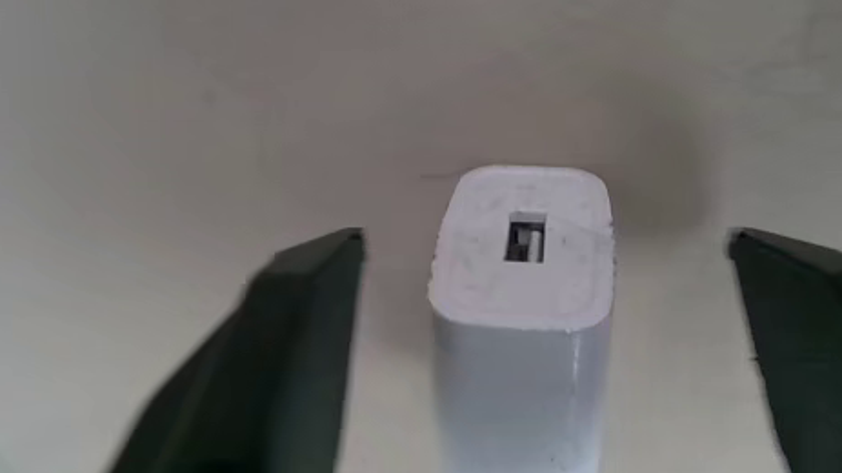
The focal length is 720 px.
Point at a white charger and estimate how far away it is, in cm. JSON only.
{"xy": [522, 359], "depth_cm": 8.9}
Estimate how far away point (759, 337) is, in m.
0.10
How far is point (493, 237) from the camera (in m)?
0.10
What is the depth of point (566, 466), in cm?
9.7
